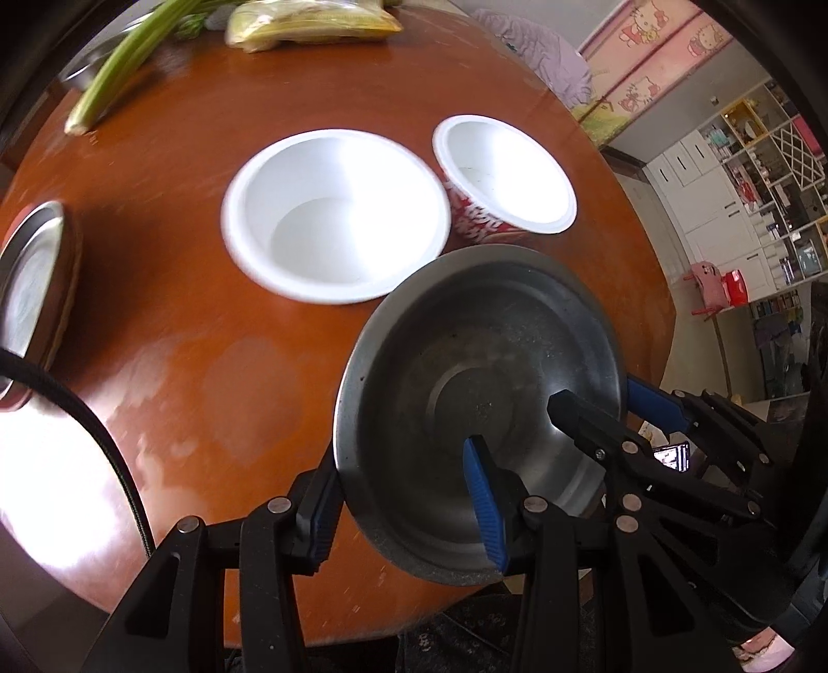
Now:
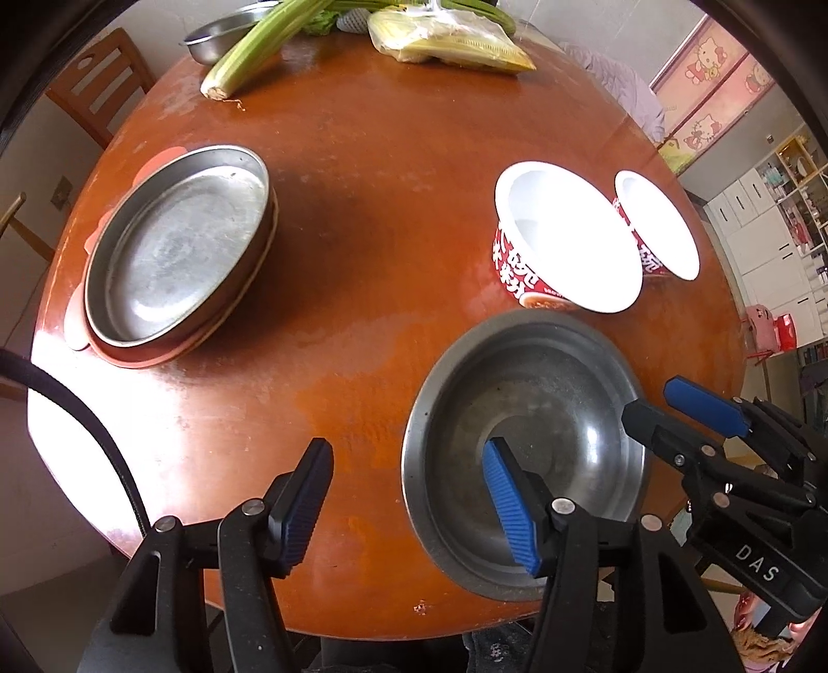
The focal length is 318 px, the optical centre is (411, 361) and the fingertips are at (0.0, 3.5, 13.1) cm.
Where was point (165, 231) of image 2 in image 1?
[20, 290]
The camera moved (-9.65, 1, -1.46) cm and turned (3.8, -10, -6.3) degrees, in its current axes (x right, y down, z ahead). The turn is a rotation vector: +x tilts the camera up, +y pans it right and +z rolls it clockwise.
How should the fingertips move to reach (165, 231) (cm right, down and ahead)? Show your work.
Match in image 1: (20, 290)
Lens distortion: too large to triangulate
Estimated depth ≈ 14.6 cm
Right of the camera ≈ -15.7 cm
Down from the camera ≈ -8.4 cm
Offset = (right, down, depth) − fingertips = (-15.7, -8.4, 14.6) − (0.0, 3.5, 13.1) = (-15.7, -11.9, 1.5) cm
Between the fingers? no
